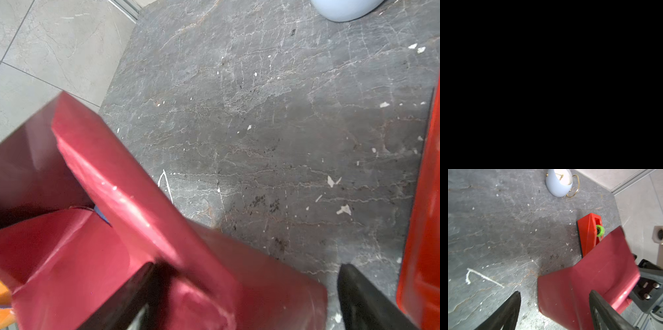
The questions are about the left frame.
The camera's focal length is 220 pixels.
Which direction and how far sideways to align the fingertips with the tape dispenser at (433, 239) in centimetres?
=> Right 9.1 centimetres
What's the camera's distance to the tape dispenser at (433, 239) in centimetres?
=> 10.8 centimetres
